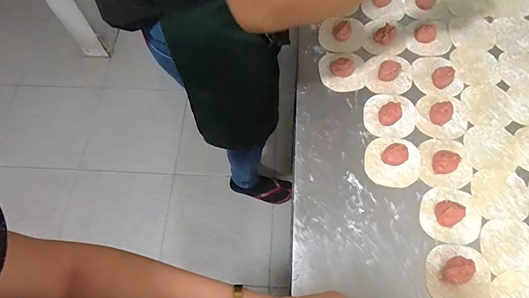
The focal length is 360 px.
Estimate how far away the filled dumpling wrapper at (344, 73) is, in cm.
61.7
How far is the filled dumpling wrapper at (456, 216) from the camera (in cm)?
50.4
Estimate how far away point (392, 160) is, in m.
0.531
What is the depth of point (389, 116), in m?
0.571
